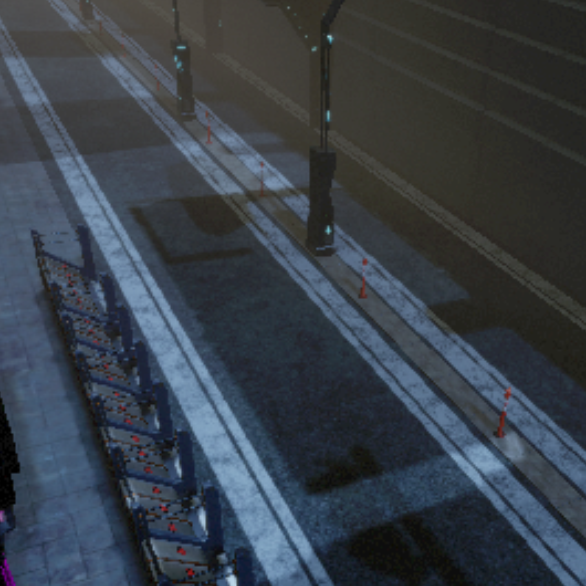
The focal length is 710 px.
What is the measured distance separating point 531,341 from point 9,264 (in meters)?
11.2

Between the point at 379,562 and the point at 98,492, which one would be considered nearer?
the point at 379,562

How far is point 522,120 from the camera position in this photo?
1676cm

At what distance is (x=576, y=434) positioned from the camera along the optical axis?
37.8 ft

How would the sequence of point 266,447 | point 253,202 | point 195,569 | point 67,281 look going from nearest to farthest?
1. point 195,569
2. point 266,447
3. point 67,281
4. point 253,202

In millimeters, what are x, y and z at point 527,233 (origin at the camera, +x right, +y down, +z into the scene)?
(5929, -1508, 17478)

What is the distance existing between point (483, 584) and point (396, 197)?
1421 cm

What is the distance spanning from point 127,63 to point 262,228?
1770 centimetres

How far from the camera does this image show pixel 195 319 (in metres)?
15.0

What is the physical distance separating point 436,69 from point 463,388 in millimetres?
10609

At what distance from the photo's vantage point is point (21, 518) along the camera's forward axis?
33.7 ft

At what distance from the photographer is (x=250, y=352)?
45.6 ft

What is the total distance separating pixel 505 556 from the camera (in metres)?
9.19

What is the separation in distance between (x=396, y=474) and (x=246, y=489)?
2288 millimetres

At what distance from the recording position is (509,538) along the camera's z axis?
9481 mm

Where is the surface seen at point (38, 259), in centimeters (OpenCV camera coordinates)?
(-484, -51, 1570)

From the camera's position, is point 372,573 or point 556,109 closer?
point 372,573

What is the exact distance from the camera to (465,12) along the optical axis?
60.6 ft

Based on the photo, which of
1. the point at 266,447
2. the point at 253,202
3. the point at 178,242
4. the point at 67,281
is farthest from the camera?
the point at 253,202

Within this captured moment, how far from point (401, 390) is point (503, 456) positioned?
241 centimetres

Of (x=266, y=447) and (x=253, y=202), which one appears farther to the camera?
(x=253, y=202)

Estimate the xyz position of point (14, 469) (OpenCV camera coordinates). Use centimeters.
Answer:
(-242, 163, 684)

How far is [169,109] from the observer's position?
28086 mm
